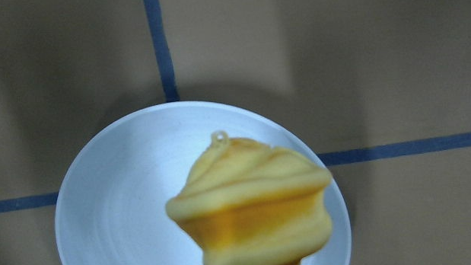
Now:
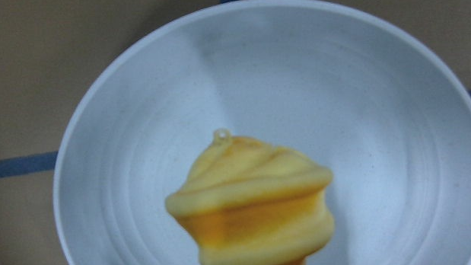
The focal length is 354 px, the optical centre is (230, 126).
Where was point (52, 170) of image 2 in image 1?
[53, 205]
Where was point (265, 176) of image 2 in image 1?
moved
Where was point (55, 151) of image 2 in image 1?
[54, 192]
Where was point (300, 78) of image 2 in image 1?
hidden
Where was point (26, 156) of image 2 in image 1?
[33, 196]
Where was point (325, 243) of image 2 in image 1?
moved
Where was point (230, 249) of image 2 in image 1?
moved
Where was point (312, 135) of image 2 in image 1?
hidden
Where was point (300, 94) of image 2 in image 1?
hidden
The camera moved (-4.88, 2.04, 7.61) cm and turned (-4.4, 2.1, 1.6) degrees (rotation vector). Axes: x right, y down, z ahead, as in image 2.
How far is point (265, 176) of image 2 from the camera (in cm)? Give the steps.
In image 1: it moved, so can't triangulate
Estimated depth: about 11.9 cm
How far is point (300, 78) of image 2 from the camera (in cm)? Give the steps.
In image 1: hidden, so can't triangulate
Estimated depth: about 16.9 cm
